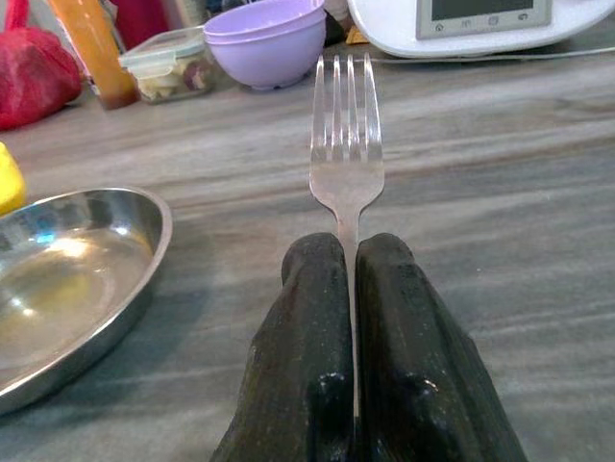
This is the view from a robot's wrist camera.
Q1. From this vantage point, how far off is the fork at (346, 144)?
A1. 13.3 cm

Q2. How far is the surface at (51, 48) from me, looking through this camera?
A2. 54.0 cm

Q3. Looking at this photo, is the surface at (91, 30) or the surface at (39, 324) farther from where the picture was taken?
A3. The surface at (91, 30)

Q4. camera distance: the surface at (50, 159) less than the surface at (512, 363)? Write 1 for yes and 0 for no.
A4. 0

